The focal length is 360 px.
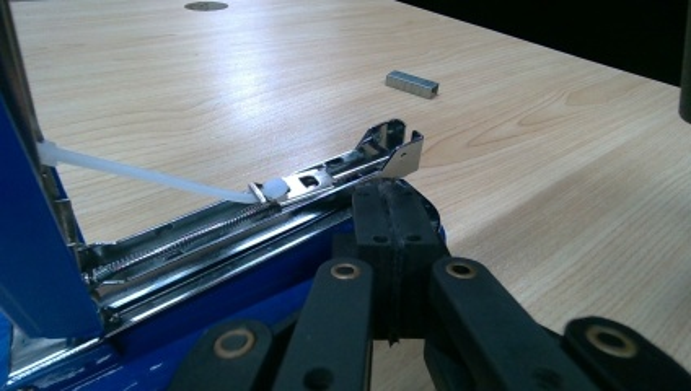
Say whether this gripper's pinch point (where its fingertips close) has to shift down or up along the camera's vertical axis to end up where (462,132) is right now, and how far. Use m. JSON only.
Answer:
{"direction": "up", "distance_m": 0.044}

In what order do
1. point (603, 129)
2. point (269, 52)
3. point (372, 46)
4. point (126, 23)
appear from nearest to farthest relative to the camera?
point (603, 129) < point (269, 52) < point (372, 46) < point (126, 23)

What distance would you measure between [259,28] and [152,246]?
1.092ft

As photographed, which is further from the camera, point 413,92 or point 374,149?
point 413,92

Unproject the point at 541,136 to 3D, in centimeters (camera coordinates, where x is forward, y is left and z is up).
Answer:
(20.8, -11.6, 3.5)

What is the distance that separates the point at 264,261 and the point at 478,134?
0.163 m

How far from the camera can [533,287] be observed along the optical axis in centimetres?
12.2

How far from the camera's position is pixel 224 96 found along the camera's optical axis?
0.747ft

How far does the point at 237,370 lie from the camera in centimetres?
5.0

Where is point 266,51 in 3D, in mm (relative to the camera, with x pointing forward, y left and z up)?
(301, 68, 123)

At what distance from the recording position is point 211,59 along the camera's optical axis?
11.03 inches

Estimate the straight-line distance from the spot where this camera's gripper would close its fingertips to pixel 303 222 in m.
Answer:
0.029

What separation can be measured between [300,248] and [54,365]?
5.3 cm

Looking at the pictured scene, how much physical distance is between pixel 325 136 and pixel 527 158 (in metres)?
0.109

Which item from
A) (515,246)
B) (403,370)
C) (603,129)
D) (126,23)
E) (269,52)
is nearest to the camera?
(403,370)

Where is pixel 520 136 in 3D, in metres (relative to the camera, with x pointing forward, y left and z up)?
(0.206, -0.102, 0.035)

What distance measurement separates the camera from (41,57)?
0.870 feet

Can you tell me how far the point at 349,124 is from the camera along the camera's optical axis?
20.7 cm

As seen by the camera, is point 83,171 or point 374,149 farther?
point 83,171

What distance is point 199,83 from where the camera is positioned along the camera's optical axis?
0.242 meters

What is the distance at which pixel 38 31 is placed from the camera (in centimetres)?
31.2

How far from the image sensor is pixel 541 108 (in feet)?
0.779

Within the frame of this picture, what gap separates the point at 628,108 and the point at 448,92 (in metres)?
0.125

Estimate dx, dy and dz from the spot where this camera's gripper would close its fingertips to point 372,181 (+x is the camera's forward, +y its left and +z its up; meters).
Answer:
(-0.007, 0.002, 0.012)

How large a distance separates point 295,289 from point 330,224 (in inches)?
0.75

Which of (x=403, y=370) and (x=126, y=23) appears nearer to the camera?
(x=403, y=370)

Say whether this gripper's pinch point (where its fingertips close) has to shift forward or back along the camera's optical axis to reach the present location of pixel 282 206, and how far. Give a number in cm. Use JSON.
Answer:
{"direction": "back", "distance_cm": 2.0}
